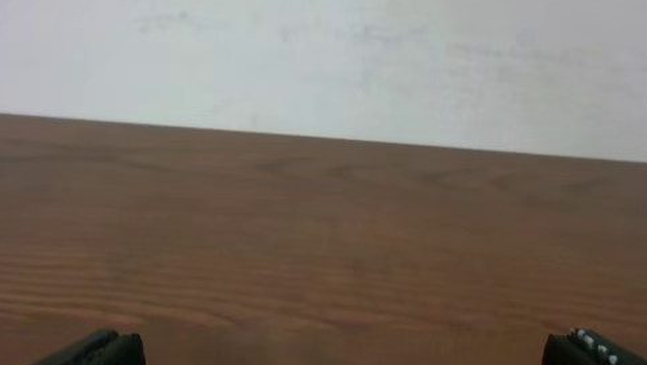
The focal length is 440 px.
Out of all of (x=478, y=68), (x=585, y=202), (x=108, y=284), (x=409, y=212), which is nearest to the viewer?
(x=108, y=284)

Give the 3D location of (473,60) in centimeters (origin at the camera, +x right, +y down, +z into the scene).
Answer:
(20.1, -16.4, 58.4)

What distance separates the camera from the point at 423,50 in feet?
1.892

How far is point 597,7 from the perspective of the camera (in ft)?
1.818

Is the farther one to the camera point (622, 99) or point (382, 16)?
point (622, 99)

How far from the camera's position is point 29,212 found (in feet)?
1.370

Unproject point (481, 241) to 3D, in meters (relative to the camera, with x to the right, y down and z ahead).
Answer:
(0.162, 0.060, 0.439)

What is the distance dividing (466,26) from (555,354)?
542 millimetres

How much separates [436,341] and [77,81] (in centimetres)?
54.3

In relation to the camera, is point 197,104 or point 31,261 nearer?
point 31,261

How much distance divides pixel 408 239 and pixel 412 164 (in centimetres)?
17.6

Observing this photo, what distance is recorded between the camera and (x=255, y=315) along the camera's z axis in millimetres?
328

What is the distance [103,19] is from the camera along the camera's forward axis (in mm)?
551

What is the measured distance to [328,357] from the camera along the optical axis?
0.299m

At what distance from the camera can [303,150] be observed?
585mm

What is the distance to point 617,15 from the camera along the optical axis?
0.559 metres

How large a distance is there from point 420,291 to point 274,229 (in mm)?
150

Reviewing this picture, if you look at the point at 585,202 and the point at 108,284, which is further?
the point at 585,202

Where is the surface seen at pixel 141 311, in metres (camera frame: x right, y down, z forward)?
(-0.133, 0.094, 0.323)

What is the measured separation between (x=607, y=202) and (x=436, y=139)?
0.236 metres

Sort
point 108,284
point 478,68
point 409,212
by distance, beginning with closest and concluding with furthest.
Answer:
1. point 108,284
2. point 409,212
3. point 478,68

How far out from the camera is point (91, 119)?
2.003 feet

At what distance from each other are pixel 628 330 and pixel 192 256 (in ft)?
1.218
